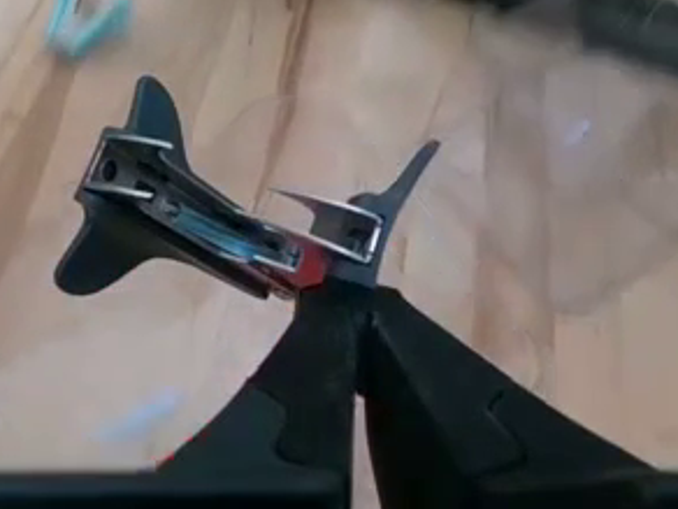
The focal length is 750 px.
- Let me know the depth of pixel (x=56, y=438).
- 33.4 centimeters
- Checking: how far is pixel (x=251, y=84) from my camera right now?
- 47.4 centimeters
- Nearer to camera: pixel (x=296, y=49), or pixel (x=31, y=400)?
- pixel (x=31, y=400)
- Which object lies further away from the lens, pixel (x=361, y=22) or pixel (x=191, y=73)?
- pixel (x=361, y=22)
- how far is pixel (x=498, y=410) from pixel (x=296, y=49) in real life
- 45.8 centimeters
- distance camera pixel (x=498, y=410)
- 7.2 centimeters
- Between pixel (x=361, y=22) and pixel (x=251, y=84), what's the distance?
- 11.2 centimeters
